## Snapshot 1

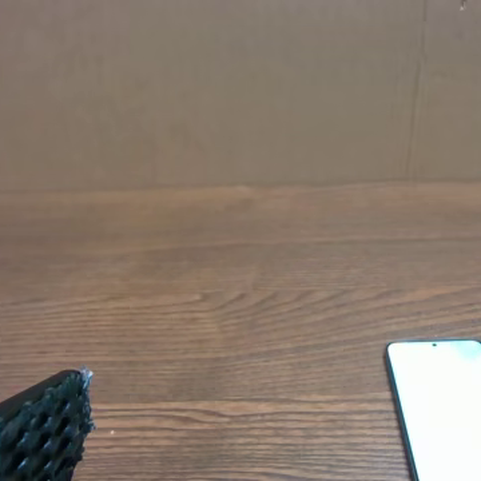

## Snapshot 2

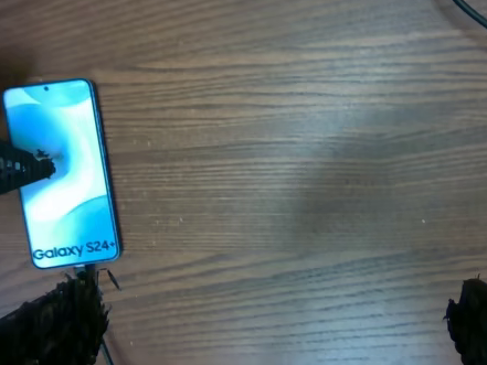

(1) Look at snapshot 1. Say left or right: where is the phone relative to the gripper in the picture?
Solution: Right.
